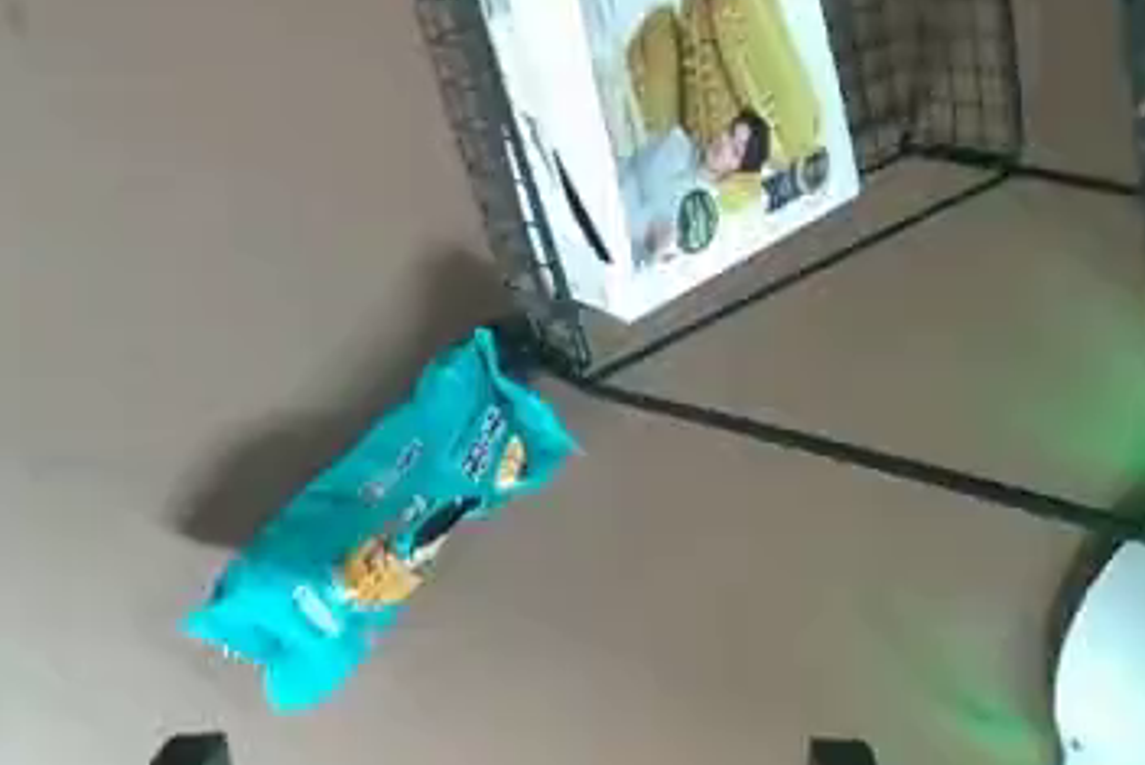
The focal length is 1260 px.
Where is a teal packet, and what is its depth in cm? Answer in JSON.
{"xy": [326, 571], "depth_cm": 35.5}
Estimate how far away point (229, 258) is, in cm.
35.9
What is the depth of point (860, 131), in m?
0.45
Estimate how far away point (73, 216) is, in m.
0.34
